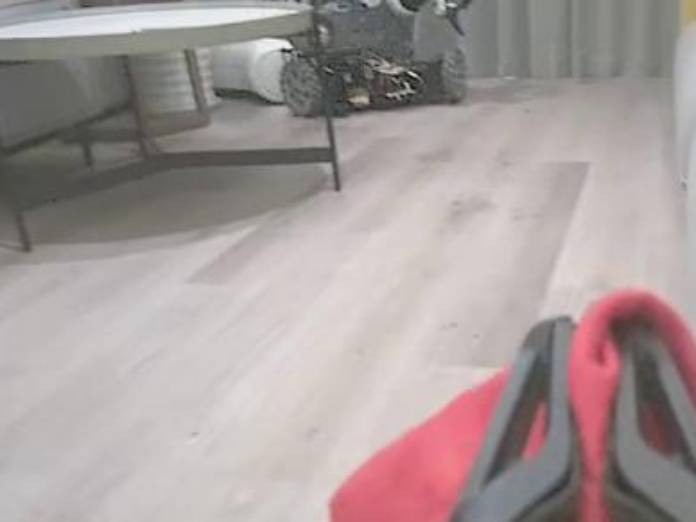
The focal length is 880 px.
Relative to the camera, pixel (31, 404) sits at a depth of 58 in.
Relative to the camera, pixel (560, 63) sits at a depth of 147 in.
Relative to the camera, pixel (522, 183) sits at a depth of 90 in.
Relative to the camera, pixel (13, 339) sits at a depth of 68 in.
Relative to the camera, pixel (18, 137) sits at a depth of 101 in.
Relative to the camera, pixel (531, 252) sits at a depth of 71 in.
